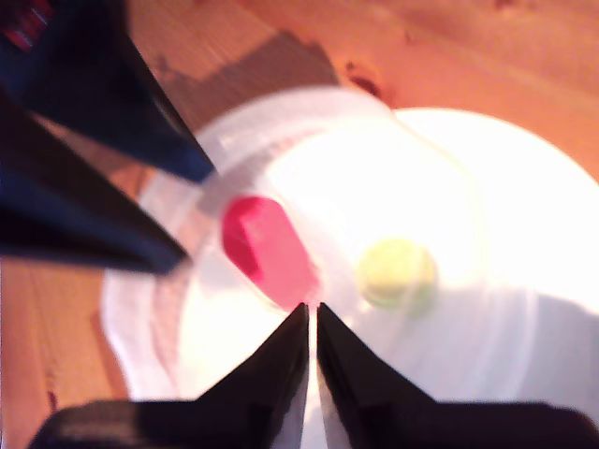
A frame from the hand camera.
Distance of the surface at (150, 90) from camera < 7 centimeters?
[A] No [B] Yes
[A]
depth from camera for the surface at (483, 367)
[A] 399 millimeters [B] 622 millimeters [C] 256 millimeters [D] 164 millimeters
[D]
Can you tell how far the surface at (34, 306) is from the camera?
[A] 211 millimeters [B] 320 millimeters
[B]
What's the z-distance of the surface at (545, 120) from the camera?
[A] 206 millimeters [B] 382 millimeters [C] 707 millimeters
[A]
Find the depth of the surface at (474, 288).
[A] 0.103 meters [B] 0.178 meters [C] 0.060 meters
[B]
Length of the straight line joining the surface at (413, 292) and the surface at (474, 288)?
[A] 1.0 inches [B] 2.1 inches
[A]
